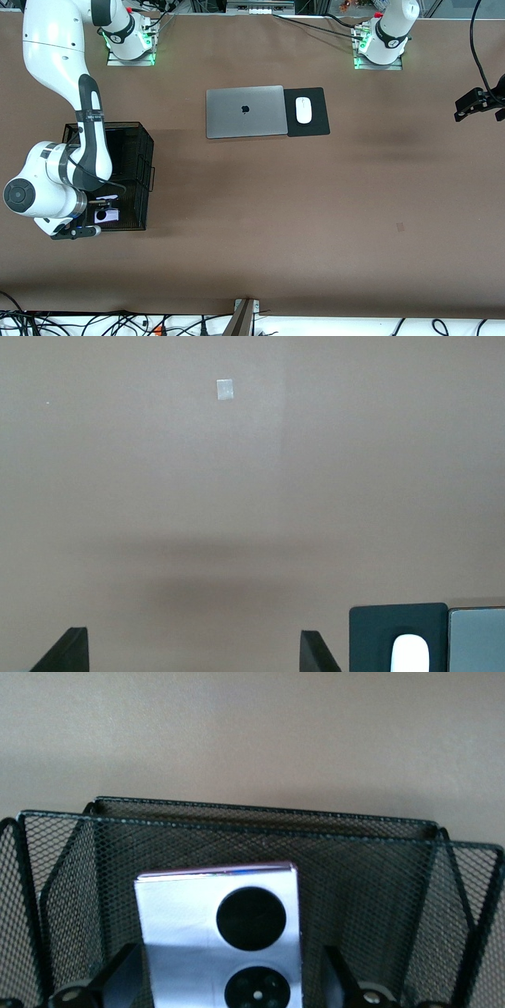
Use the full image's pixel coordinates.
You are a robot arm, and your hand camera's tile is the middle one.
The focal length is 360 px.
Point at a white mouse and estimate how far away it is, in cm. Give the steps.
Position in the image: (410, 664)
Opposite edges: (390, 666), (429, 666)
Size in the image = 429 − 390 = 39 px
True size ≈ 6.2 cm
Distance = focal length × true size ÷ size in the image = 360 × 6.2 ÷ 39 = 57.2 cm
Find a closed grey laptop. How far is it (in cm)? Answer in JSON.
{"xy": [484, 656], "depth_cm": 58.3}
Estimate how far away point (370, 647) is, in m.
0.593
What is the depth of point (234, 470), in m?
0.568
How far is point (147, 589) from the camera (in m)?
0.592
